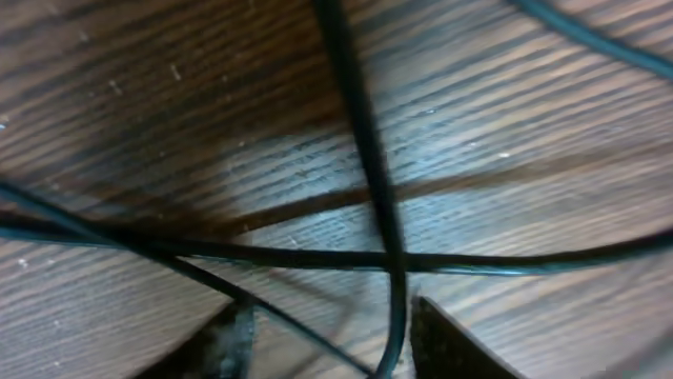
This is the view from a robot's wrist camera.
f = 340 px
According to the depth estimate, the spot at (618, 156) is 4 inches from the camera.
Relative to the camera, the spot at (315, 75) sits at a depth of 3 inches.
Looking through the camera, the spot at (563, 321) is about 5 inches away.
